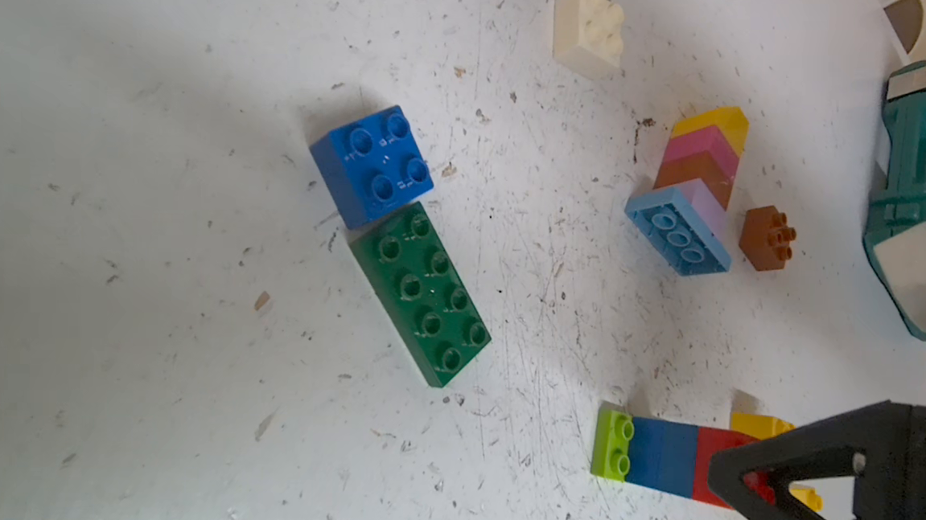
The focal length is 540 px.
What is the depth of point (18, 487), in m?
0.141
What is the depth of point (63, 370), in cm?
14.8
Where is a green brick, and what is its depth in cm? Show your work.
Pixel: (405, 258)
Endpoints: (390, 316), (459, 276)
Apparent size = sqrt((459 - 390)^2 + (316 - 276)^2) = 80 px
Physical size: about 3.2 cm
Distance = focal length * physical size / apparent size = 540 * 3.2 / 80 = 21.6 cm
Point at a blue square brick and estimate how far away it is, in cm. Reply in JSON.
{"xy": [662, 449], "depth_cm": 26.9}
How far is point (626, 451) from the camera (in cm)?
27.5
